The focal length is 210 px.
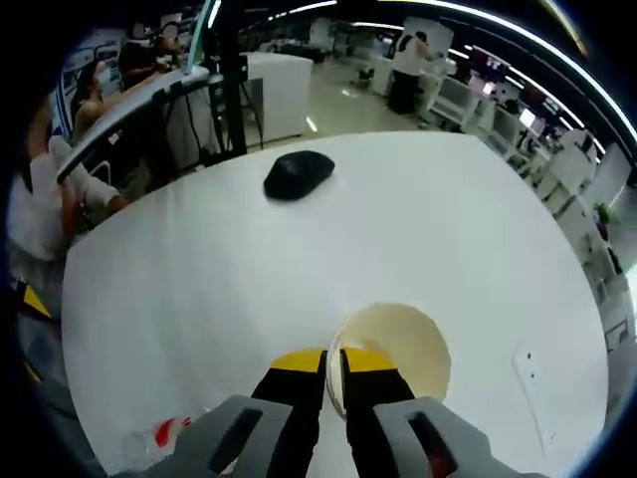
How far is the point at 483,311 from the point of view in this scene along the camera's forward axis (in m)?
0.20

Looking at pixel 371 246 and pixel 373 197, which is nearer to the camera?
pixel 371 246

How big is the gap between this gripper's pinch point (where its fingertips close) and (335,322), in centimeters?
5.1

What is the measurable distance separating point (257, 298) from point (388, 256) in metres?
0.14

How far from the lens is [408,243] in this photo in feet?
0.77

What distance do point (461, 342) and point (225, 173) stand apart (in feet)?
1.21

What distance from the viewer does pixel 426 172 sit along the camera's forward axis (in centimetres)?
33.0

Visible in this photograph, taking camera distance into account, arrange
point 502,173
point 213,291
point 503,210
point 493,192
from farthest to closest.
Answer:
point 502,173, point 493,192, point 503,210, point 213,291

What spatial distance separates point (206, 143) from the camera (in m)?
1.19

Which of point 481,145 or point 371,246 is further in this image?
point 481,145

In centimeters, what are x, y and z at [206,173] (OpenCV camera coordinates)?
(-18.4, -11.3, 26.4)

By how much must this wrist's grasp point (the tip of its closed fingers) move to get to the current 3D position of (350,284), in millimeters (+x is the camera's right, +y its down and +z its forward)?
(10, -21, 71)

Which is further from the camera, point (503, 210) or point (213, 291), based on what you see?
point (503, 210)

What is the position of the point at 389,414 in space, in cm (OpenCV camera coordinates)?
(1.9, 5.1, 4.7)

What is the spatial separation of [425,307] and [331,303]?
9.7 centimetres

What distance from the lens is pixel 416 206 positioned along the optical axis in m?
0.27

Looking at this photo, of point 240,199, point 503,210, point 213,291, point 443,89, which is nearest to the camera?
point 213,291

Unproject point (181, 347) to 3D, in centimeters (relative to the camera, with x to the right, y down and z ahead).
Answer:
(-13.4, 8.9, 14.1)

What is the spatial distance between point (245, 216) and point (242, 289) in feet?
0.29

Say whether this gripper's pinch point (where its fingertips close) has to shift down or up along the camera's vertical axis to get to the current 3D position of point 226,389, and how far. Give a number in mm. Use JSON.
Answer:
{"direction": "down", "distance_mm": 62}

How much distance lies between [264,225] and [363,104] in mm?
3102

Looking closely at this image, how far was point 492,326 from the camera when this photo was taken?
0.611ft

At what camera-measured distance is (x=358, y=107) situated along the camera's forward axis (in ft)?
7.73

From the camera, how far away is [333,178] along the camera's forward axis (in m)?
0.28

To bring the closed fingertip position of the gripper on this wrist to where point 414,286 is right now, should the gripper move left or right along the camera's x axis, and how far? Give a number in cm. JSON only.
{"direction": "right", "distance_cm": 7.9}

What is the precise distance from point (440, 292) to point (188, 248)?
0.28 meters

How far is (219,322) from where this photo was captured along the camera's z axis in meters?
0.16
